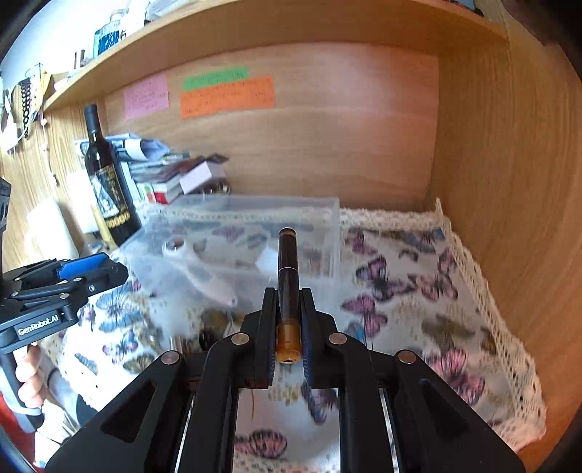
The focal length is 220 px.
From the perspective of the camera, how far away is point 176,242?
11.55 inches

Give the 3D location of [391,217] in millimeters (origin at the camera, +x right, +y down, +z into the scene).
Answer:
(187, -41, 364)

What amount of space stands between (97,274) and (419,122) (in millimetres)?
509

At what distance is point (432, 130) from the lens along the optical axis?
12.84 inches

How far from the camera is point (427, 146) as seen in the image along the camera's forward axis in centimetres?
34.6

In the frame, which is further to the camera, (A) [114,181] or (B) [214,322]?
(A) [114,181]

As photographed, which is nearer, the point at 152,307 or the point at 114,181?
the point at 152,307

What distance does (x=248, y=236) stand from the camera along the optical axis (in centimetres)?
36.5

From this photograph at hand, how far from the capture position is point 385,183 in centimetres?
41.2

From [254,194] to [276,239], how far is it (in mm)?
165

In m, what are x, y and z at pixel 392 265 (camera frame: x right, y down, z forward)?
(0.150, 0.034, 0.288)

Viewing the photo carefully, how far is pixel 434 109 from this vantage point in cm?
30.1

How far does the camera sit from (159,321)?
0.223 metres

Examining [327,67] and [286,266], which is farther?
[327,67]

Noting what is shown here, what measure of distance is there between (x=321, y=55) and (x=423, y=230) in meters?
0.360

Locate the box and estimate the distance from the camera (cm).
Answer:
(247, 232), 37.6 cm

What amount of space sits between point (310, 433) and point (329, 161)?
423mm

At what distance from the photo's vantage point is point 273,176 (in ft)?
1.472
